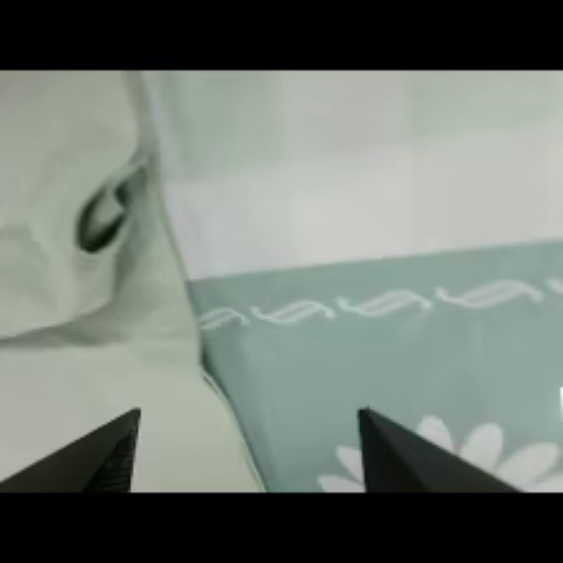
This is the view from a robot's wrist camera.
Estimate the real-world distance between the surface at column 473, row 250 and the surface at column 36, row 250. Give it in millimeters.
approx. 186 mm
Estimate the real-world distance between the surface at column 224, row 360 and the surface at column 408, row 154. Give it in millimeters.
approx. 123 mm
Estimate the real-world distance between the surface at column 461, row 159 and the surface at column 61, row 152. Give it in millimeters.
approx. 155 mm
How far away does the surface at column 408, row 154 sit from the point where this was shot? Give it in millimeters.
approx. 199 mm
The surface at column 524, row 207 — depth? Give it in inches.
approx. 7.7 in
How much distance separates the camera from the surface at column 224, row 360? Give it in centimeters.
approx. 26.9 cm
